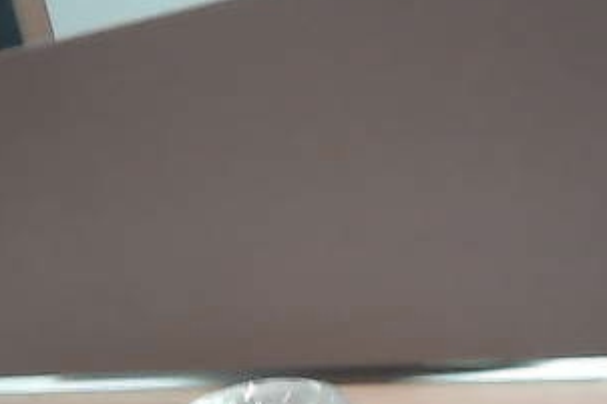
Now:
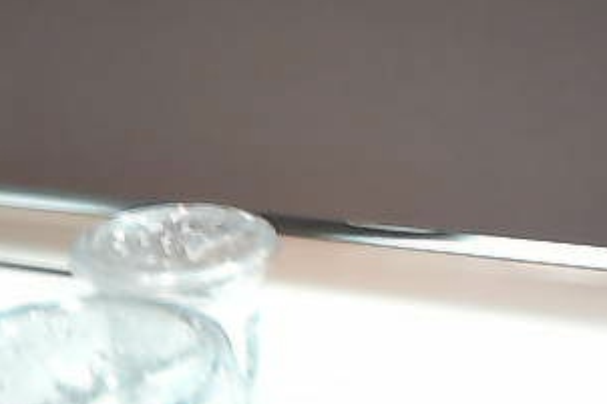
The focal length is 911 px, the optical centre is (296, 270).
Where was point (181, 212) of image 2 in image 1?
[253, 389]
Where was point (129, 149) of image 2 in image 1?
[203, 323]
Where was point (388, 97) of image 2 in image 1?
[442, 239]
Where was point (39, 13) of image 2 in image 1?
[106, 211]
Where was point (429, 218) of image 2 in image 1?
[502, 349]
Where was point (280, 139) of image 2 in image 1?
[344, 294]
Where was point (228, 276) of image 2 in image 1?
out of view
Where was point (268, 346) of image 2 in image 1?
out of view
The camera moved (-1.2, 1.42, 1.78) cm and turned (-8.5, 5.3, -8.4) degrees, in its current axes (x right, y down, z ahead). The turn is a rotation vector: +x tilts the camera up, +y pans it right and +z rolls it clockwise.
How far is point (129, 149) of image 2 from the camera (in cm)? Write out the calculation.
Match in image 1: (203, 323)
Lens distortion: small
Corrected for the turn = (203, 323) rotated by (8.5, -5.3, 8.4) degrees = (120, 167)
Disparity in y = 167 - 149 = 18 px
Pixels from centre = 167 - 270 = -103 px
Depth = (focal length * move down - pixels from centre * move ahead) / disparity = (911 * 1.42 - (-103) * 1.78) / 18 = (1293.62 - (-183.34)) / 18 = 1476.96 / 18 = 82.1 cm
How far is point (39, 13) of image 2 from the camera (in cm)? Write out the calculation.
Match in image 1: (106, 211)
Lens distortion: small
Corrected for the turn = (106, 211) rotated by (8.5, -5.3, 8.4) degrees = (32, 35)
Disparity in y = 35 - 13 = 22 px
Pixels from centre = 35 - 270 = -235 px
Depth = (focal length * move down - pixels from centre * move ahead) / disparity = (911 * 1.42 - (-235) * 1.78) / 22 = (1293.62 - (-418.3)) / 22 = 1711.92 / 22 = 77.8 cm
